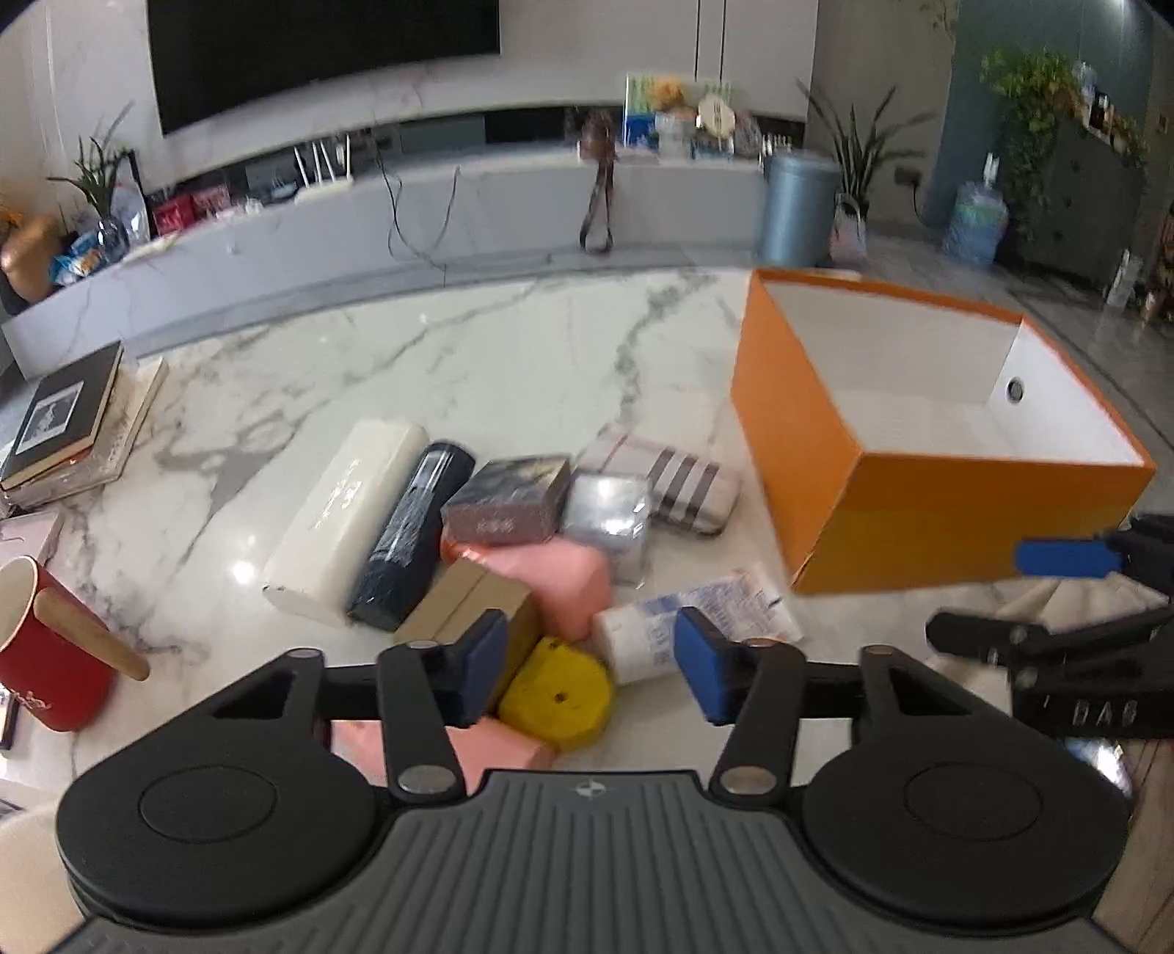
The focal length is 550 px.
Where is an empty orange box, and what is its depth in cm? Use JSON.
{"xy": [916, 505], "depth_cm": 25.3}
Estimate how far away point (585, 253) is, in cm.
169.6
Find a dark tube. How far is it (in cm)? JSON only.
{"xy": [412, 535], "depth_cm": 30.7}
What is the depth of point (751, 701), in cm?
8.1
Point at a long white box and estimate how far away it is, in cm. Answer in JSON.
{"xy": [344, 514], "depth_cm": 32.0}
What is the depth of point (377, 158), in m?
1.53
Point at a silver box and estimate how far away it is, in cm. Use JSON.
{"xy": [608, 514], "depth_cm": 30.2}
